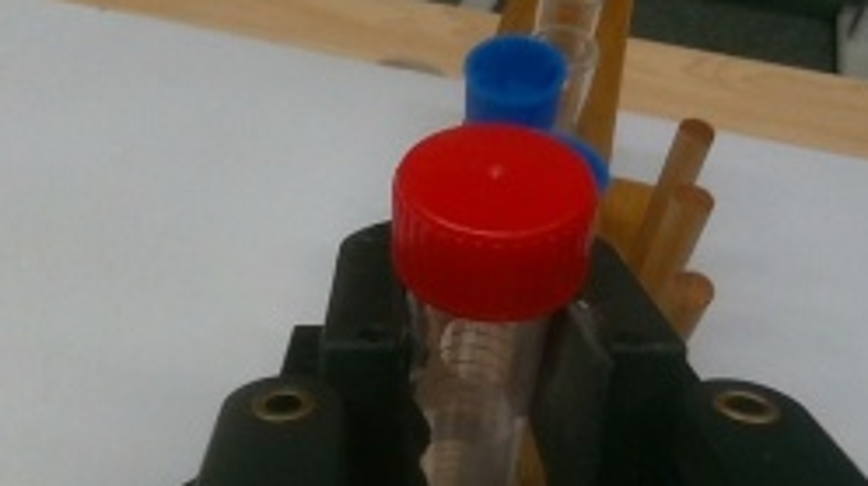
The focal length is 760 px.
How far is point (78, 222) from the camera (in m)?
0.274
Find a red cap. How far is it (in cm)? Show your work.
Location: (495, 187)
Edge pixels: (393, 222), (593, 222)
Size in the image = 593 - 393 = 200 px
Physical size ≈ 2.1 cm
Distance = focal length * physical size / size in the image = 760 * 2.1 / 200 = 8.0 cm
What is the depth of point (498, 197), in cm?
8.0
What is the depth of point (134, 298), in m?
0.249
